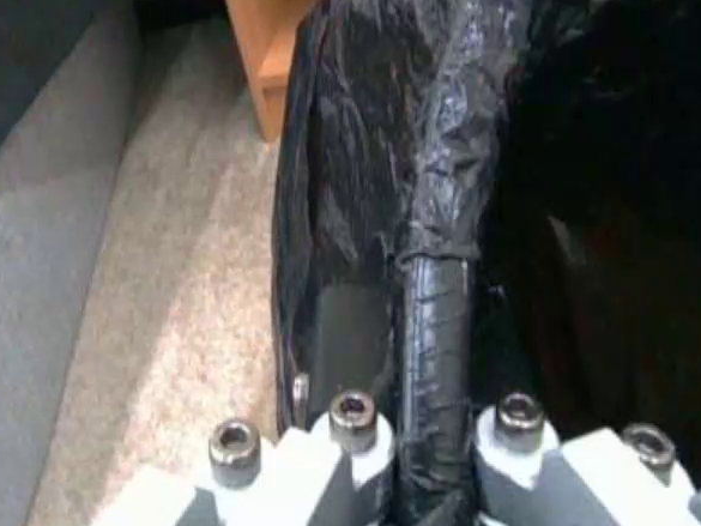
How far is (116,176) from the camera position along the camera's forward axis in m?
0.741

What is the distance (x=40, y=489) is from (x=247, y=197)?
30.0 cm

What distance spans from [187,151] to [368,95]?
2.141 ft

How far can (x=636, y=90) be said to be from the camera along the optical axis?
6.84 inches

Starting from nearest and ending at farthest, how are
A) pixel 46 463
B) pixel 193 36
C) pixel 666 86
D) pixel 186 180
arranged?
pixel 666 86
pixel 46 463
pixel 186 180
pixel 193 36

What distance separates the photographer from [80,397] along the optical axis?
53.1 centimetres

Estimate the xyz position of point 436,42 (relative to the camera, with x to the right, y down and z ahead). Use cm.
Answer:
(1.7, -3.2, 11.3)

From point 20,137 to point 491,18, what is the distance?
52.2 centimetres

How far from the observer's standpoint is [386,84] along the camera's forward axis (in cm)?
12.4

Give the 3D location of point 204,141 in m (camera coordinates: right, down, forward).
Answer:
(-0.187, -0.117, 0.749)

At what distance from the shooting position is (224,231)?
24.72 inches

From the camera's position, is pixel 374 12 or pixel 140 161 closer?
pixel 374 12

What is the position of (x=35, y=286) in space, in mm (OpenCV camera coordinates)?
(-277, 16, 512)

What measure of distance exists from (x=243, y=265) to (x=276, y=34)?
0.251 m

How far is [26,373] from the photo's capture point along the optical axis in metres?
0.482

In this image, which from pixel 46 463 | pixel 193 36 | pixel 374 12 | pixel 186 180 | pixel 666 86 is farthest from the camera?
pixel 193 36

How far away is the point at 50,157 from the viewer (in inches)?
22.25

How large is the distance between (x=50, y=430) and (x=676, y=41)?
51.7 cm

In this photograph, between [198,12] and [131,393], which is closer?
[131,393]

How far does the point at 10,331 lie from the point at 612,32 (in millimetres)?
472

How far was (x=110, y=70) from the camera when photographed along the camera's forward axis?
0.775m

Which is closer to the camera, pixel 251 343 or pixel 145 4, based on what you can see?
pixel 251 343

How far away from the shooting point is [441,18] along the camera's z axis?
0.113 metres
